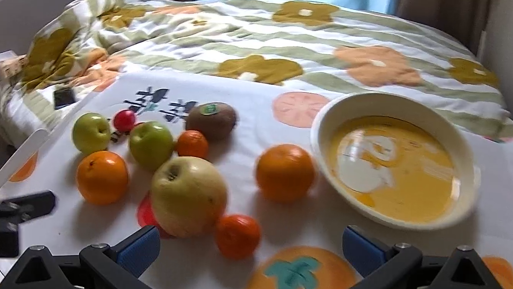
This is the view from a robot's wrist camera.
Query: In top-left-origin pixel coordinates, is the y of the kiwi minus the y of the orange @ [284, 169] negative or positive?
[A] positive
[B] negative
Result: B
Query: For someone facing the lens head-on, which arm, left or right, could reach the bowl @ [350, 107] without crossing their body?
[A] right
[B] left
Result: B
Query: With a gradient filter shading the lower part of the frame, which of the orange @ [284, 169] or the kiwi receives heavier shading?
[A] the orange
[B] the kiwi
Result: A
